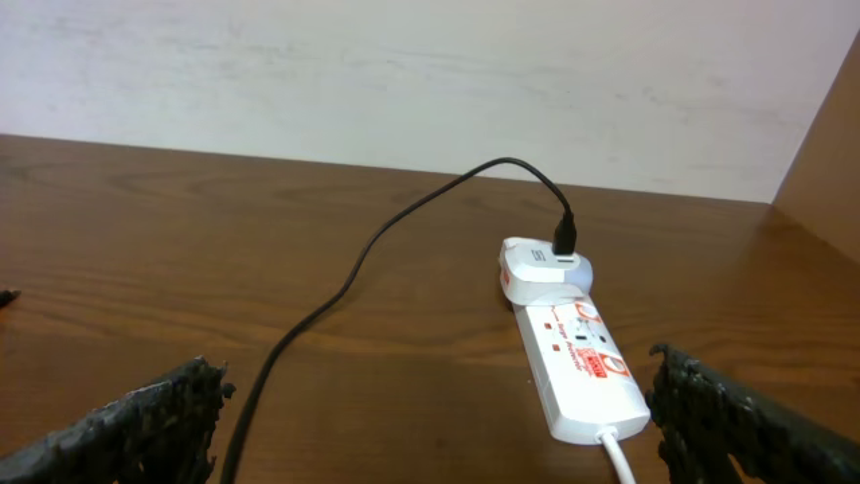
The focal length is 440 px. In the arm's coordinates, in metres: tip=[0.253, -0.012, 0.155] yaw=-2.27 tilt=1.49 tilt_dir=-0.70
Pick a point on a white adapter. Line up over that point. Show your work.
White adapter: at (538, 262)
Where the gripper would land: below the image
Offset right in the image ≈ 0.096 m
Offset up in the image ≈ 0.229 m
Image right, in the arm's axes = (cos(yaw), sin(yaw)) = (cos(-2.27), sin(-2.27)) = (-0.644, -0.765)
Image up, in the arm's axes = (-sin(yaw), cos(yaw)) = (0.765, -0.644)
Move = offset right * image right + offset up * image up = 0.096 * (-0.644, -0.765) + 0.229 * (0.765, -0.644) = (0.113, -0.221) m
Target = tip + move = (0.253, -0.012) + (0.113, -0.221) = (0.366, -0.233) m
Length of the move = sqrt(0.113^2 + (-0.221)^2) = 0.248 m
Lined up before the move (within 0.02 m)? 0.248 >= 0.02, so no
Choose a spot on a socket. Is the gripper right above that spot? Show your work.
Socket: at (578, 363)
Where the gripper would land: below the image
Offset right in the image ≈ 0.114 m
Offset up in the image ≈ 0.155 m
Image right, in the arm's axes = (cos(yaw), sin(yaw)) = (cos(-2.27), sin(-2.27)) = (-0.644, -0.765)
Image up, in the arm's axes = (-sin(yaw), cos(yaw)) = (0.765, -0.644)
Move = offset right * image right + offset up * image up = 0.114 * (-0.644, -0.765) + 0.155 * (0.765, -0.644) = (0.045, -0.187) m
Target = tip + move = (0.253, -0.012) + (0.045, -0.187) = (0.298, -0.199) m
Length of the move = sqrt(0.045^2 + (-0.187)^2) = 0.192 m
Lined up (within 0.02 m)? 0.192 >= 0.02, so no
